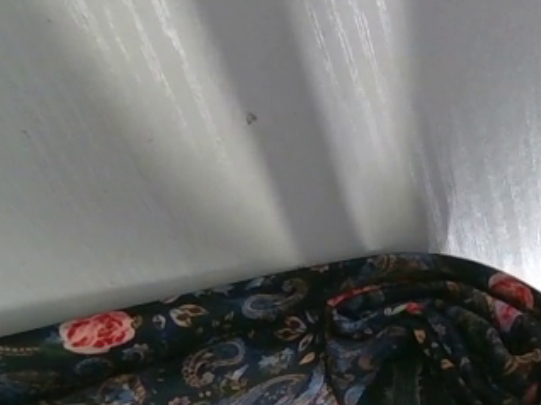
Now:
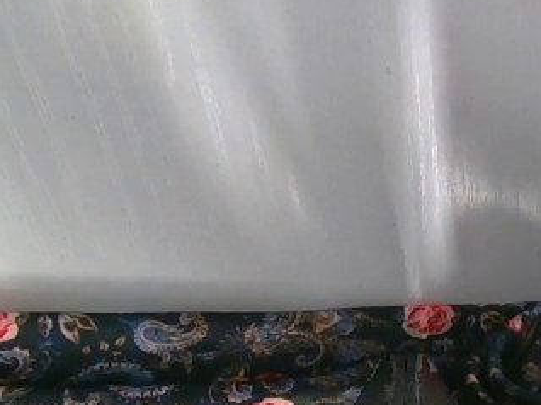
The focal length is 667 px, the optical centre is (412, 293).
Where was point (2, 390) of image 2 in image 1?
moved
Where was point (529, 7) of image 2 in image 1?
out of view
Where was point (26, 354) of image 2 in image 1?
moved
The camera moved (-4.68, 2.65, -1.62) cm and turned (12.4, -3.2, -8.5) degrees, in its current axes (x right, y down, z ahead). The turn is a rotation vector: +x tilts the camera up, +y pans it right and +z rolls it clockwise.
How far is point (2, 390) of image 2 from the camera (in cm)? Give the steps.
Same point in image 1: it moved, so can't triangulate
Estimated depth ~ 11.5 cm
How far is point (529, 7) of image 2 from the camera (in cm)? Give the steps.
Same point in image 1: out of view, so can't triangulate
Estimated depth ~ 12.0 cm
